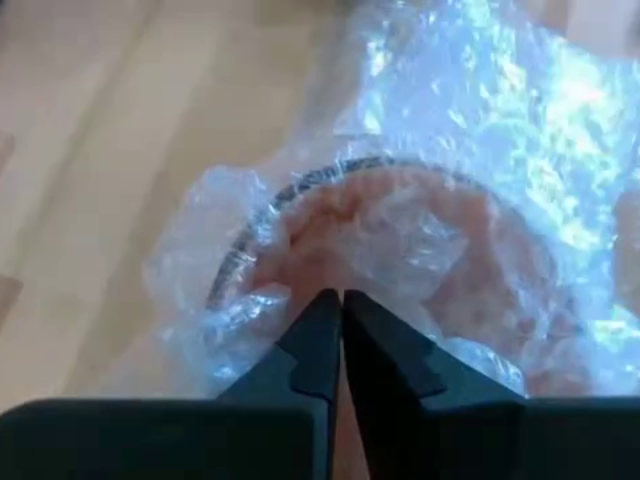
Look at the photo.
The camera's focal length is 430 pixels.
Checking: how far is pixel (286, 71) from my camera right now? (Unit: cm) roughly 20.3 centimeters
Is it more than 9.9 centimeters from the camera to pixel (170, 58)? yes
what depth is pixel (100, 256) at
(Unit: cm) roughly 17.4 centimeters
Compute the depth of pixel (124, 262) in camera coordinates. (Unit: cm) roughly 17.5 centimeters
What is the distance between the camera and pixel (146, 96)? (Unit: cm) roughly 19.1 centimeters
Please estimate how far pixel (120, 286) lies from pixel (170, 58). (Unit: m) roughly 0.106 meters
